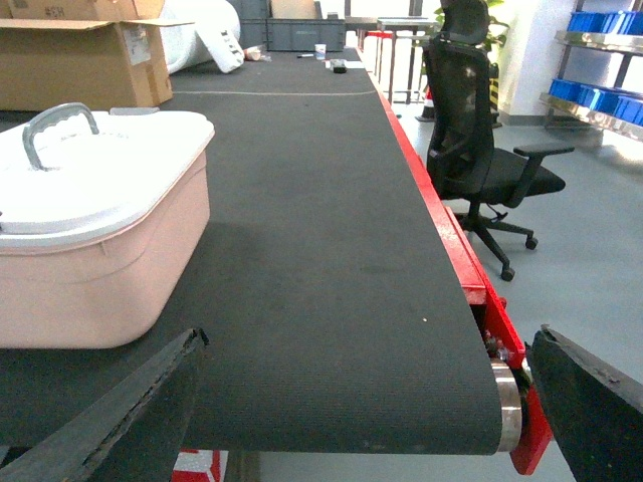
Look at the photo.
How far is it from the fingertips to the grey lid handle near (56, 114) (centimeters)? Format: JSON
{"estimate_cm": 44.0}
